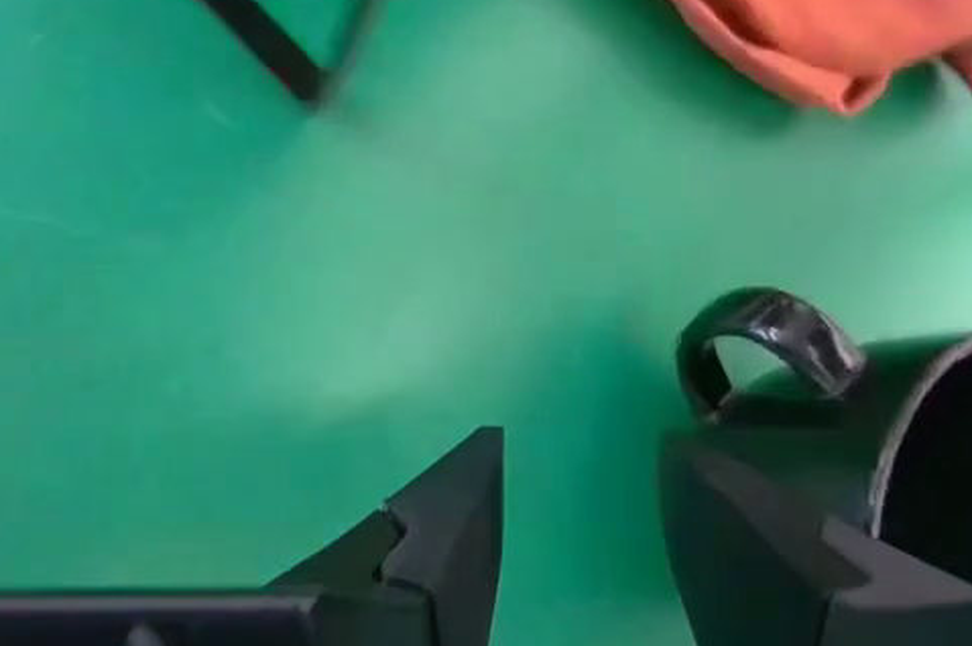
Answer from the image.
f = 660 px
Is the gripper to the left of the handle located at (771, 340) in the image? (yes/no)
Yes

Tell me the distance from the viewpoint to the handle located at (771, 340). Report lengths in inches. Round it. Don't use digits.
Seven inches

